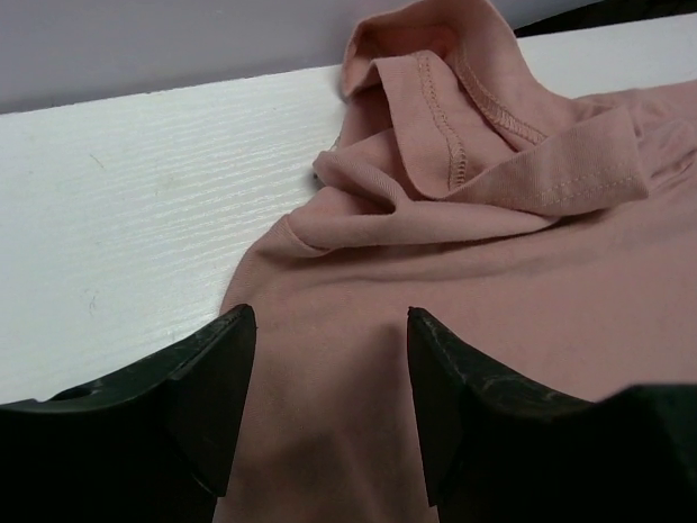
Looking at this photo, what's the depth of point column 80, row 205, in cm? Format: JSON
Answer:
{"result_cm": 15.2}
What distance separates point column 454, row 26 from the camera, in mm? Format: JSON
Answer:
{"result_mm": 167}
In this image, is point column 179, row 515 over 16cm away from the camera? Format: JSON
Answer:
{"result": false}
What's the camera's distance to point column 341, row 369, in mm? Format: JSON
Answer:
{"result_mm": 150}
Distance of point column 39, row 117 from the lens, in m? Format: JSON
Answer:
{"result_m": 0.158}
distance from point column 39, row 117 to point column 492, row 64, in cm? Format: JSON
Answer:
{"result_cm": 16.7}
